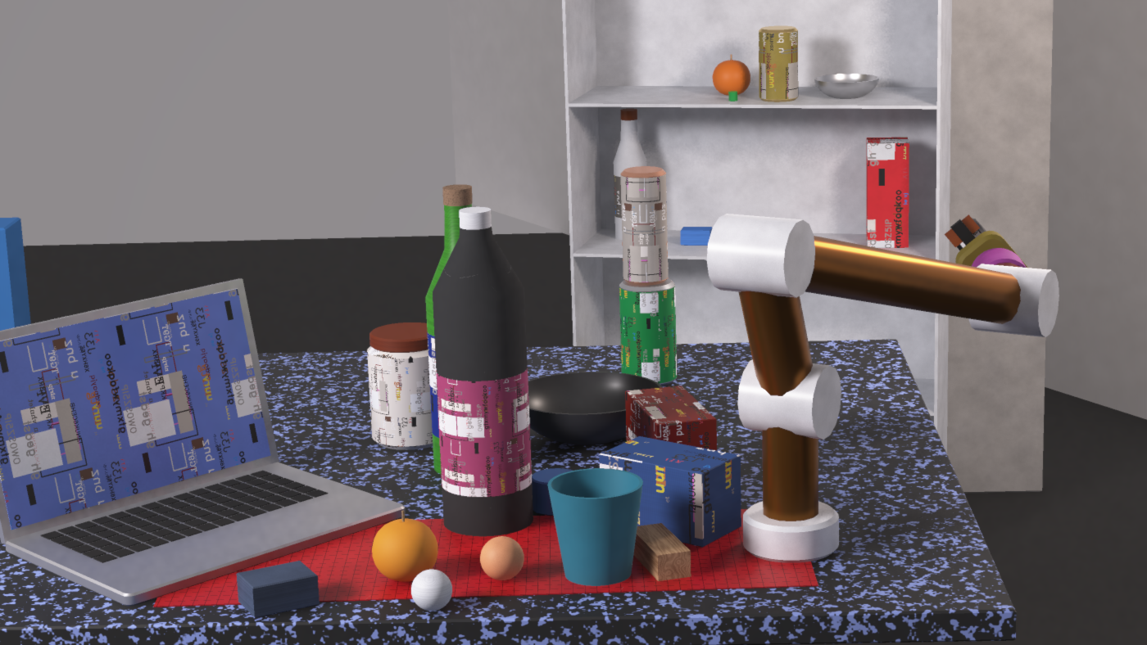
How much jaw opening does the ball seen at (501, 558) require?
0.04 m
Q: distance between the ball seen at (501, 558) and the can seen at (649, 331)?
0.65 m
The box seen at (682, 487) from the bottle seen at (482, 385), distance?
0.21 m
How far is the box seen at (682, 487) from me, looking through this camera?
2.05 m
I want to know how far the bottle seen at (482, 385) is from the camera.
2.06 m
